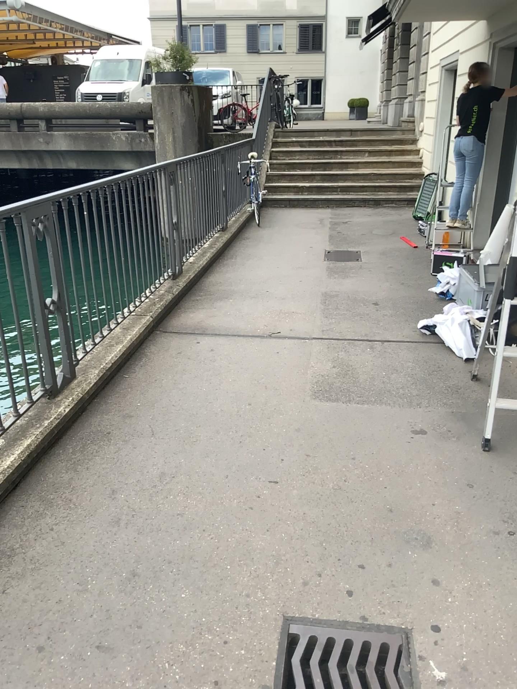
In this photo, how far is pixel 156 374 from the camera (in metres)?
3.59

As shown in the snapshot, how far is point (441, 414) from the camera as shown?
10.1ft

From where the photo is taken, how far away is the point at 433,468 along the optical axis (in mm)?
2623

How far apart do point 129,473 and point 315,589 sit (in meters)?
1.03

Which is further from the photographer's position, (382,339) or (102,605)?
(382,339)

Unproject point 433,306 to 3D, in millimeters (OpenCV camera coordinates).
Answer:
(1462, -250, 4758)

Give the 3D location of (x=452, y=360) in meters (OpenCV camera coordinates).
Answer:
(1.27, 0.16, 3.75)

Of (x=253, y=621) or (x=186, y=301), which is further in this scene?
(x=186, y=301)

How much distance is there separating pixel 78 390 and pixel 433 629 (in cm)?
210

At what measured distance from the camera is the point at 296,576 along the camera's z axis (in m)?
2.05

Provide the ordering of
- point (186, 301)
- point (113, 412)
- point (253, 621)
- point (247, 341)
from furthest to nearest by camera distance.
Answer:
point (186, 301), point (247, 341), point (113, 412), point (253, 621)

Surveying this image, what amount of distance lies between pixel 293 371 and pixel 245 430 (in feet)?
2.54

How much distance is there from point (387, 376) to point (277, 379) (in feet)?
2.24

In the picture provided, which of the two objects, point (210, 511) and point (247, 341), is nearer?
point (210, 511)

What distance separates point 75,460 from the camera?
2699 millimetres

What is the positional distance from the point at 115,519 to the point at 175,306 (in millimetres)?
2668

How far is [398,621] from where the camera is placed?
1.87 metres

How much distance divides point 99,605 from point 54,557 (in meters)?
0.32

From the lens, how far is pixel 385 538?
221cm

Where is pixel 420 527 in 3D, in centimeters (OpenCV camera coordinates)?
(64, 75, 226)

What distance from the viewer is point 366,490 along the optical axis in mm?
2486

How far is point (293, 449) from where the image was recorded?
279cm

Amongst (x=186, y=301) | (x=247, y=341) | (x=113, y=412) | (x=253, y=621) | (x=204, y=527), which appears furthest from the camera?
(x=186, y=301)
